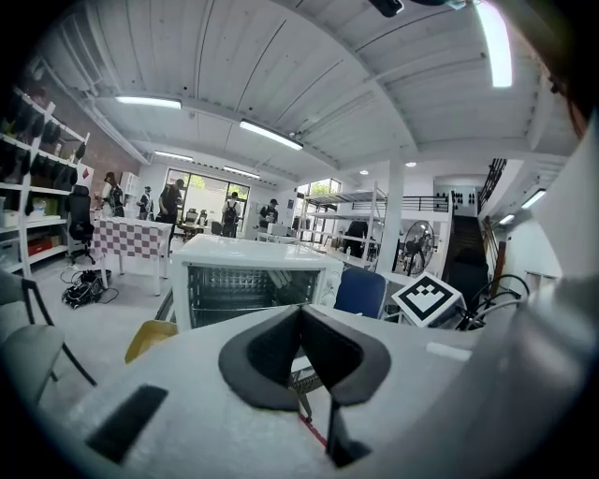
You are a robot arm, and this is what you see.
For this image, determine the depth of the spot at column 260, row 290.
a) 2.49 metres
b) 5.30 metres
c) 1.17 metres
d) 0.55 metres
d)
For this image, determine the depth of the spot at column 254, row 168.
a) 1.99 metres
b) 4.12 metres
b)
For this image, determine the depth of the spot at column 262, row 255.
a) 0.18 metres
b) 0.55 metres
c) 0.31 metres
c)
